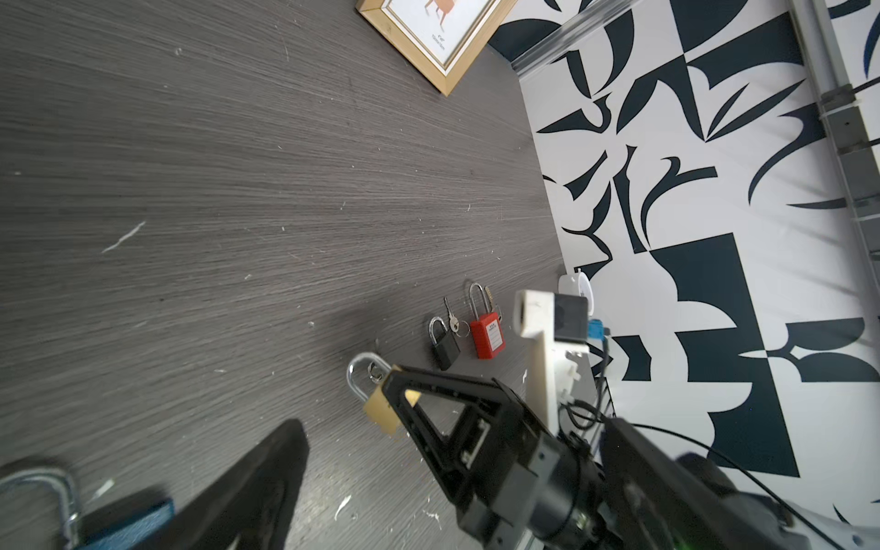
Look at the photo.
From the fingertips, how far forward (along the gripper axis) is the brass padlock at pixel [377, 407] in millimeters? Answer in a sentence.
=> The axial distance from the jaws to the brass padlock at pixel [377, 407] is 93 mm.
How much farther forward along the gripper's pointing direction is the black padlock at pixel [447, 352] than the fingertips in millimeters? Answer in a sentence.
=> The axial distance from the jaws to the black padlock at pixel [447, 352] is 193 mm.
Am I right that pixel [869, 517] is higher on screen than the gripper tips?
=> No.
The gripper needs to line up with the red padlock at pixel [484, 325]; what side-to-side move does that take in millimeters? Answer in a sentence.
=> The lateral move that lines the hand up with the red padlock at pixel [484, 325] is 44 mm to the right.
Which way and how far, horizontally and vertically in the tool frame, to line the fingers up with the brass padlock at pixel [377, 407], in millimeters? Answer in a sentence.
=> Aligning the claw with the brass padlock at pixel [377, 407] in gripper coordinates takes 51 mm to the left and 98 mm down.
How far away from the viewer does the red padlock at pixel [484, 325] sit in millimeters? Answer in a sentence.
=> From where the picture was taken, the red padlock at pixel [484, 325] is about 374 mm away.
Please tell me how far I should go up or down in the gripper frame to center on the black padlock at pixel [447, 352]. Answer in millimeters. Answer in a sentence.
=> For the arm to point straight at the black padlock at pixel [447, 352], its up/down shift in gripper coordinates is 139 mm down.
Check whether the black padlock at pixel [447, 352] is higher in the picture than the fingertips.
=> Yes.
